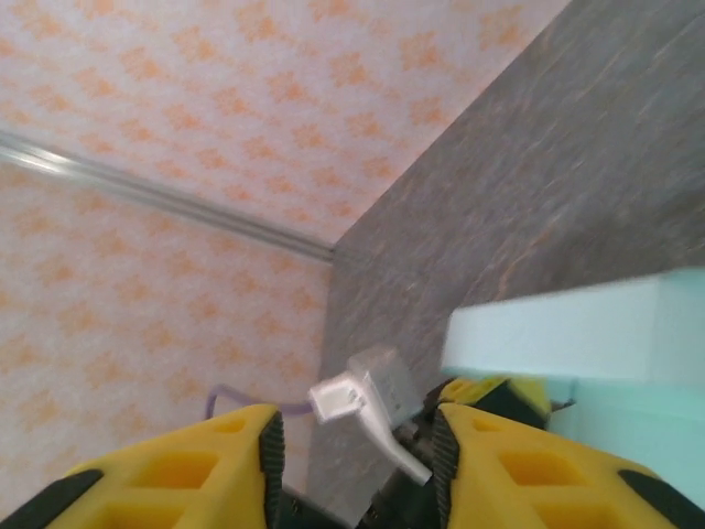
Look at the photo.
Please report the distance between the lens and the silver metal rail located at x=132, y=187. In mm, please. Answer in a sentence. The silver metal rail located at x=132, y=187 sits 798 millimeters from the camera.
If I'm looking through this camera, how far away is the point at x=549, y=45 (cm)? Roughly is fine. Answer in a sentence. Looking through the camera, the point at x=549, y=45 is about 45 centimeters away.
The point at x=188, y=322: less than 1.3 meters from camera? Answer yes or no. yes
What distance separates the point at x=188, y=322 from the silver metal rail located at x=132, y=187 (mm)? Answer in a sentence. The vector from the point at x=188, y=322 to the silver metal rail located at x=132, y=187 has a length of 273 millimeters.
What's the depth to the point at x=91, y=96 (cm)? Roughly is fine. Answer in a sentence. The distance from the camera to the point at x=91, y=96 is 64 centimeters.
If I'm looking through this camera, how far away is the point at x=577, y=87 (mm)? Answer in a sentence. From where the picture was taken, the point at x=577, y=87 is about 397 millimeters away.
